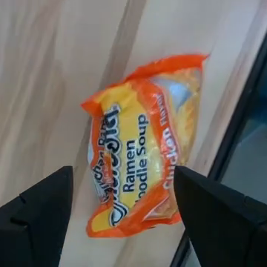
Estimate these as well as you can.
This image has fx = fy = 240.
**Question:** what's the forward distance to the orange packet at [144, 174] from the fingertips along the gripper's pointing direction
Reply in plain English.
**Answer:** About 0.058 meters.

**Question:** For alignment with the orange packet at [144, 174], would you move the gripper left or right? Reply in plain English.
**Answer:** It's right for the orange packet at [144, 174].

